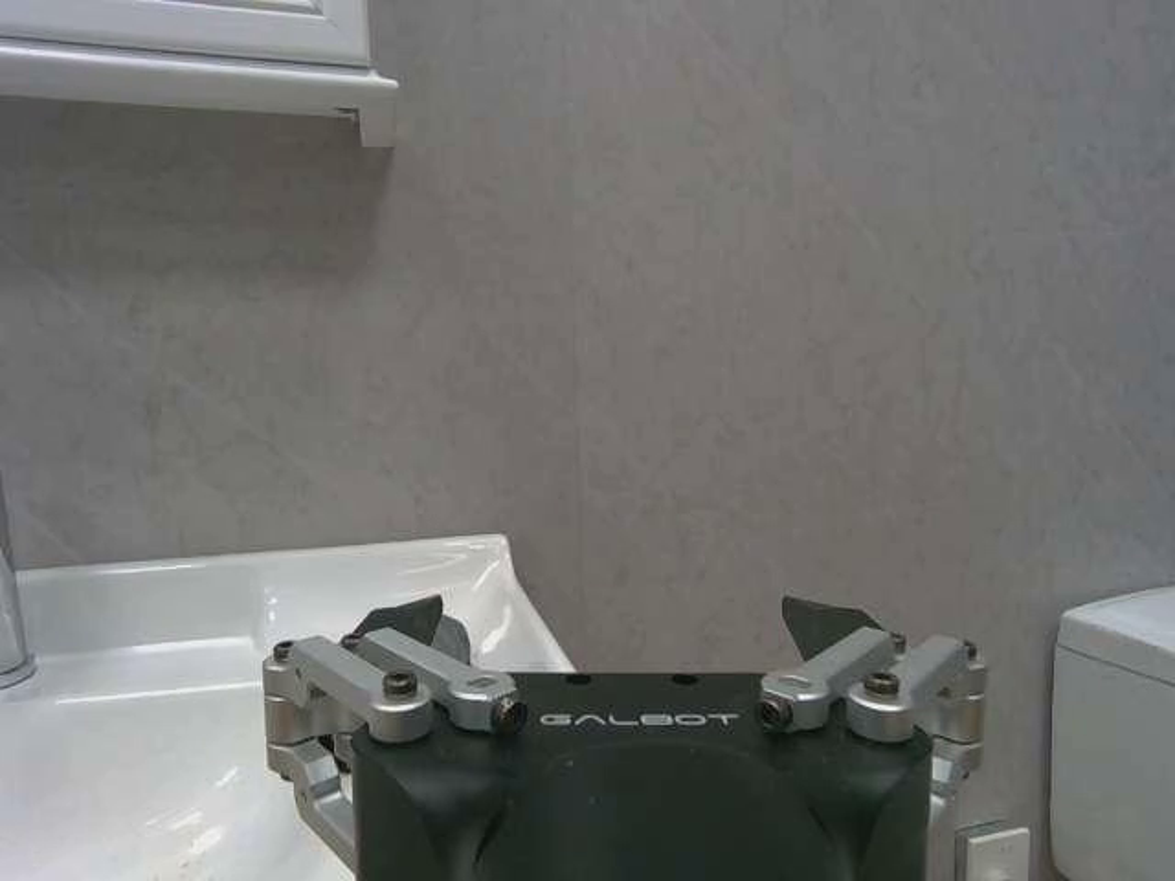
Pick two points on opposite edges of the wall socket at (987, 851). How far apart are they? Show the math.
Physical size: about 9.0 cm
Endpoints: (957, 851), (1030, 851)
Apparent size = 1030 - 957 = 73 px
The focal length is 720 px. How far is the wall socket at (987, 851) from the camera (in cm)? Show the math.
Distance from the camera = focal length * physical size / apparent size = 720 * 9.0 / 73 = 88.8 cm
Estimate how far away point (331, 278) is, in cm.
64.7
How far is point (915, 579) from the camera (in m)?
0.834
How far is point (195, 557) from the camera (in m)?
0.633
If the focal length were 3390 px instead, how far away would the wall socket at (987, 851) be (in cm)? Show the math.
Distance from the camera = focal length * physical size / apparent size = 3390 * 9.0 / 73 = 417.9 cm
